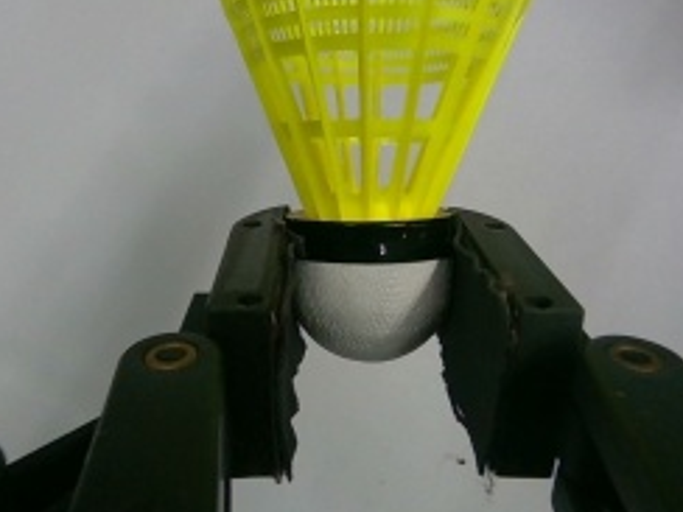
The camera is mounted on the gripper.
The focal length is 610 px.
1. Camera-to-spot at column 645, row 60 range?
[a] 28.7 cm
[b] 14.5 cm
[a] 28.7 cm
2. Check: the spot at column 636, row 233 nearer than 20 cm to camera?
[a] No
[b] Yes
[a] No
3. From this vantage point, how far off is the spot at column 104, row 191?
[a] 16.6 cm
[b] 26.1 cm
[b] 26.1 cm
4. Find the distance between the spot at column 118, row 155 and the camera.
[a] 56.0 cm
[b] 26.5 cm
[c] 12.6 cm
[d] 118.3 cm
[b] 26.5 cm
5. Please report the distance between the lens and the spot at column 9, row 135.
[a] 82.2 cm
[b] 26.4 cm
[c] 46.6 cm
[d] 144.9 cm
[b] 26.4 cm
